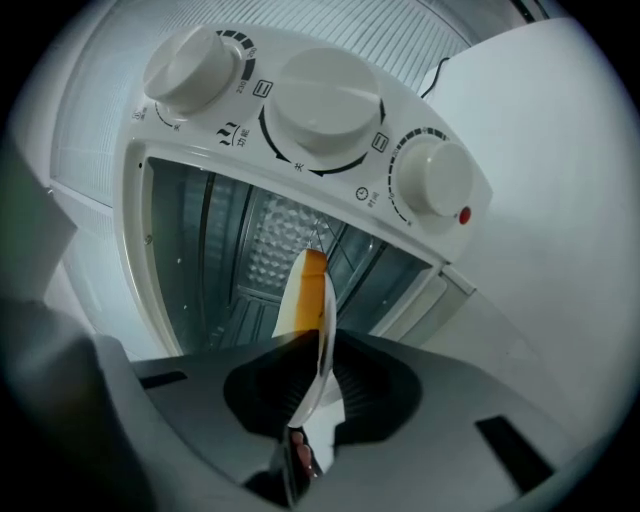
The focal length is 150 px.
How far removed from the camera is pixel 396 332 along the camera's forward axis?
12.8 cm

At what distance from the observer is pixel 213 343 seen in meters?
0.228

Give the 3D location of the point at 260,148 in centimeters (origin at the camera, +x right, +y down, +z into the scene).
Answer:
(-2.5, -4.4, 5.2)

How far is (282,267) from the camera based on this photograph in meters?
0.356

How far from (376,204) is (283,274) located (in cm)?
32.7

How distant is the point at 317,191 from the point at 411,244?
67 mm

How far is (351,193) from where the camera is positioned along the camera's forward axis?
0.066 meters

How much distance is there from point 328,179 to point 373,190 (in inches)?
0.87

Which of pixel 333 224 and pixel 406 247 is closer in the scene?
pixel 406 247

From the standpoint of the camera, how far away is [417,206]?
66mm

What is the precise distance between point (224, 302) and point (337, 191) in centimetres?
37.0

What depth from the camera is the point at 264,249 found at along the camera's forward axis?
0.328m

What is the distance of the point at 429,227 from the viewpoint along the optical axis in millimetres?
80

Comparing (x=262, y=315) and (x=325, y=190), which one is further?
(x=262, y=315)

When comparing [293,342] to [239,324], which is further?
[239,324]

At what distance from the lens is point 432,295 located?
107 millimetres

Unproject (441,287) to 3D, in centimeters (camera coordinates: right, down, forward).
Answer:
(9.7, 2.7, 10.2)
